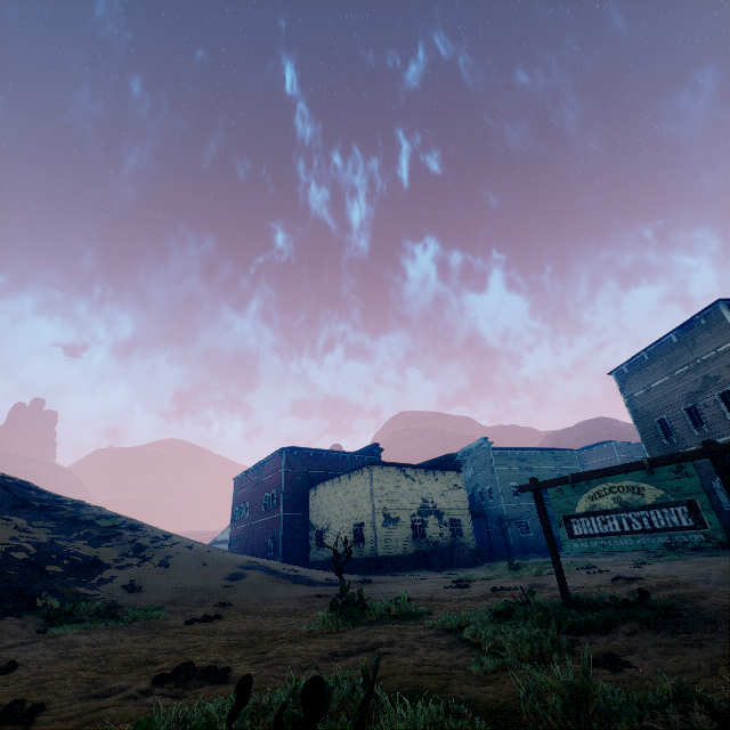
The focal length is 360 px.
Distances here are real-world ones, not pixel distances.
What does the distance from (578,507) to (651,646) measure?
99.7 inches

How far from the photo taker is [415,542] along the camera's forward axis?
87.6 feet

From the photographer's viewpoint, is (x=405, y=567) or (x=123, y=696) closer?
(x=123, y=696)

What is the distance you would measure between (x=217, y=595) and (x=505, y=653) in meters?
11.9

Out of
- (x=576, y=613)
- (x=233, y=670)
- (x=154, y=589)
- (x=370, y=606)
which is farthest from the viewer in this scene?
(x=154, y=589)

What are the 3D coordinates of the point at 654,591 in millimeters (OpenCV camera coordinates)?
(6334, 4960, 7996)

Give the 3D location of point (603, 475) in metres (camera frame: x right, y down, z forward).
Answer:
(4.13, 1.90, 6.31)

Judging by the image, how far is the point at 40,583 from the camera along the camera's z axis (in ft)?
36.3

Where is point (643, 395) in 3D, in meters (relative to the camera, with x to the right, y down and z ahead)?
(17.43, 1.89, 22.81)

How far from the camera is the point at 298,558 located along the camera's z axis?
32.7m

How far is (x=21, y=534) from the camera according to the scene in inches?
530

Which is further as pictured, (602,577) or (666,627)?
(602,577)

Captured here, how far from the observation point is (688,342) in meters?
19.9

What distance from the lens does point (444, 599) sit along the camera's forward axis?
915 centimetres

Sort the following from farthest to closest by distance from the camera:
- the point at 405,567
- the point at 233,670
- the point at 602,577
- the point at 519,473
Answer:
the point at 519,473 > the point at 405,567 > the point at 602,577 > the point at 233,670

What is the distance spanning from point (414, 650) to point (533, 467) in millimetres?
44449

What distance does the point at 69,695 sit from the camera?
13.2ft

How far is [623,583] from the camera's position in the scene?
951 cm

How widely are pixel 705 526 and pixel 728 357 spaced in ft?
60.4

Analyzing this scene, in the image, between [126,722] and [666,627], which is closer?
[126,722]

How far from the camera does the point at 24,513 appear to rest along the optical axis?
16.3 metres

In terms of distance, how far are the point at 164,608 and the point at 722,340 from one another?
2635 cm

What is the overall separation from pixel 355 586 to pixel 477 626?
10551mm
